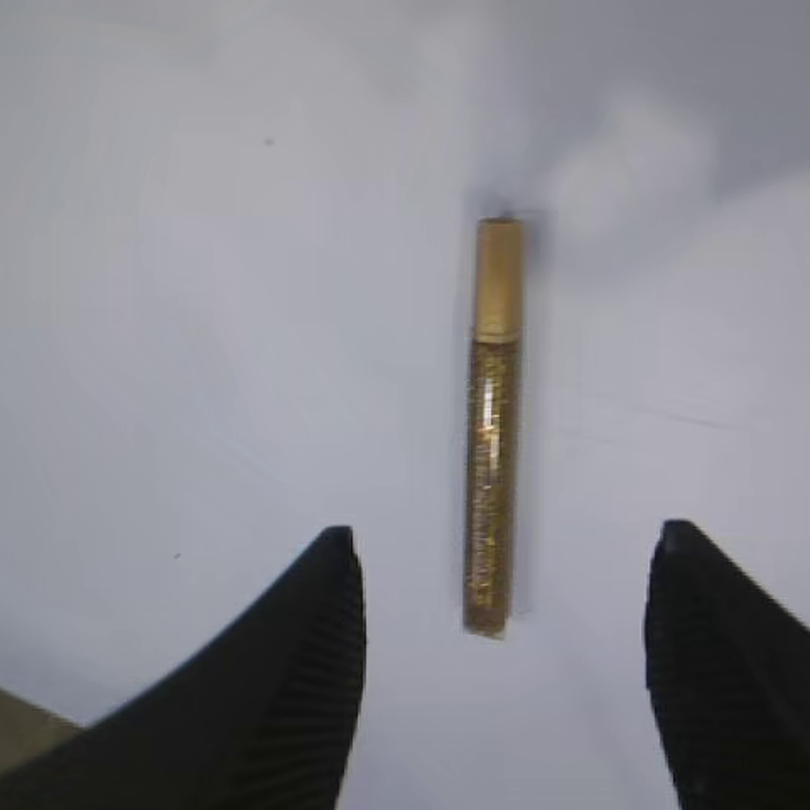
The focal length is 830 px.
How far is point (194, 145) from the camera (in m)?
0.244
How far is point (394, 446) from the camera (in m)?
0.258
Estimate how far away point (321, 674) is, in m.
0.096
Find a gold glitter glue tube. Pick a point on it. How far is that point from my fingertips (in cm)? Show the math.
Where the fingertips would meet: pixel (500, 546), depth ≈ 12.1 cm
Gold glitter glue tube: pixel (498, 286), depth ≈ 22.1 cm
Ahead = object depth - fingertip depth = 22.1 - 12.1 = 10.0 cm
Right of the fingertips ≈ -0.1 cm
Down from the fingertips ≈ -4.9 cm
Straight-line distance = √(ahead² + right² + down²) = √(10.0² + (-0.1)² + (-4.9)²) = 11.1 cm
